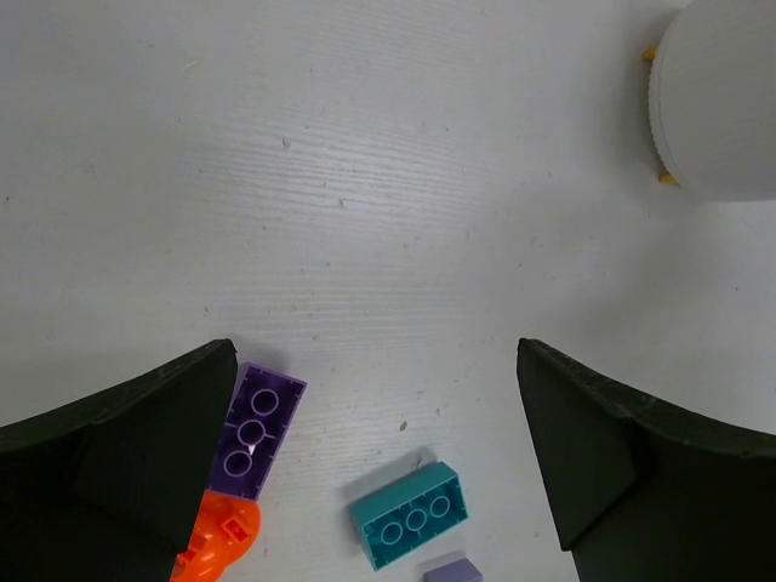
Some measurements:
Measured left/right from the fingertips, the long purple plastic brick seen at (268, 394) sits 5.5 cm to the left.
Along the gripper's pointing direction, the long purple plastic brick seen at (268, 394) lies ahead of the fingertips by 2.9 cm.
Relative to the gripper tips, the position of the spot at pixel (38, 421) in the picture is lower.
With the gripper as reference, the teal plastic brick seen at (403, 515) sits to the right.
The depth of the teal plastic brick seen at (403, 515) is 26.9 cm.
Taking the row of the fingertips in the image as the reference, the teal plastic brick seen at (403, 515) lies below it.
